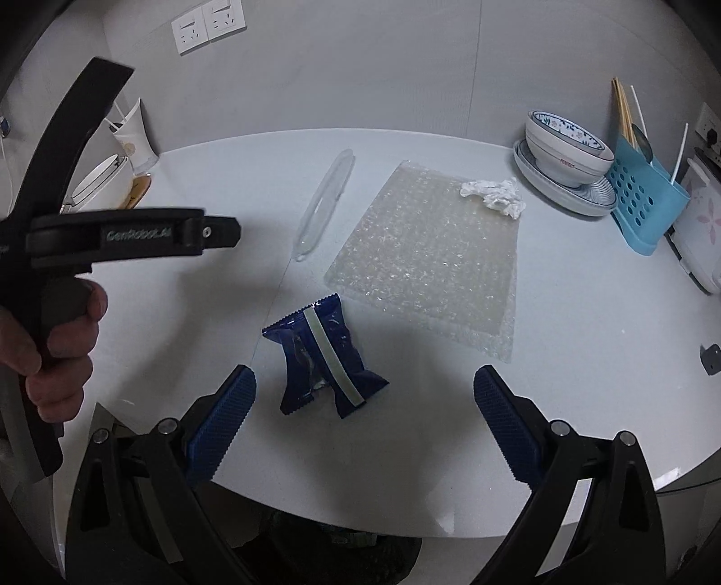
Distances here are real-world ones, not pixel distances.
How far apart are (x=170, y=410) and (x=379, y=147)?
0.447 meters

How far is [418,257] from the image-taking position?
0.270 metres

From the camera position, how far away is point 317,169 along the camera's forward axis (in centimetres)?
36.9

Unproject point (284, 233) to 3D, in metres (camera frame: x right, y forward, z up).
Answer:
(-0.093, 0.300, 0.068)

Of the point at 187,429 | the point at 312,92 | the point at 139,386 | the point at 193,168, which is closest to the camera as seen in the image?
the point at 187,429

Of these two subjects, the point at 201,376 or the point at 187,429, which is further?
the point at 201,376

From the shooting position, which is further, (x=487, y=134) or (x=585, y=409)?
(x=487, y=134)

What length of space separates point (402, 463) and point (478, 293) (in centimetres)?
16.2

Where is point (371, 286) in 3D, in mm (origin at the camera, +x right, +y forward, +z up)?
(4, 254, 7)

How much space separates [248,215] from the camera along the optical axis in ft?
1.059

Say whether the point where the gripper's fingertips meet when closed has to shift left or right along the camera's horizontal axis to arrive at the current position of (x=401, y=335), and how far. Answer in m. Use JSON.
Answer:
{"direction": "right", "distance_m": 0.027}

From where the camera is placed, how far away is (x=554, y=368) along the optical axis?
20.0 cm

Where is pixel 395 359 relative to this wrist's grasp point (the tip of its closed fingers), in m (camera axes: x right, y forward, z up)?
(0.022, 0.087, -0.016)

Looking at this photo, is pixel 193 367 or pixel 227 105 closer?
pixel 193 367

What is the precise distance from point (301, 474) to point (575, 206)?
0.429 meters

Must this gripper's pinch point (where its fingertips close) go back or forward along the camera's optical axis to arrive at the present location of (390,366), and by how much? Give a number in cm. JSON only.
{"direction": "forward", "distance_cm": 8.4}

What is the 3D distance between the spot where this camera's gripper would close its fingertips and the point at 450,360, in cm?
10.8

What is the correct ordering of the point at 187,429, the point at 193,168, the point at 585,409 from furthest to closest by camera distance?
the point at 193,168
the point at 585,409
the point at 187,429

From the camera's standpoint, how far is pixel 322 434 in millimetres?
185

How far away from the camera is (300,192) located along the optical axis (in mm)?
341

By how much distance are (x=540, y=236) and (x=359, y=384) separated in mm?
272

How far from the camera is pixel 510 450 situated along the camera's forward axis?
7.3cm

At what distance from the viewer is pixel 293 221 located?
0.310 metres

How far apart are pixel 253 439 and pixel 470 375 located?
17.9cm

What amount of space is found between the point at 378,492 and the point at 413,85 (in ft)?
1.710

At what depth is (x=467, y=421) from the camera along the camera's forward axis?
0.185 m

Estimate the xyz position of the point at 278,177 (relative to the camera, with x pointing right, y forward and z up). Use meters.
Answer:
(-0.129, 0.366, 0.170)
